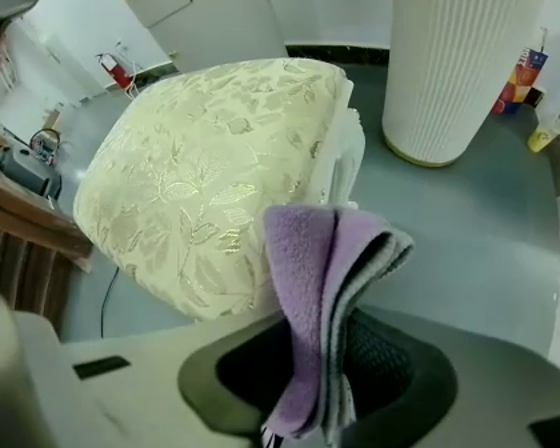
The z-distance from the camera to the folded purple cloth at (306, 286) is 0.089 metres.
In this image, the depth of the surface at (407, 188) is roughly 0.486 metres.
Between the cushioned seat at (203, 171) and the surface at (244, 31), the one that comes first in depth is the cushioned seat at (203, 171).
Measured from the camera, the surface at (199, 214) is 0.129 metres away.
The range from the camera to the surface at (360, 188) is 0.537 metres.
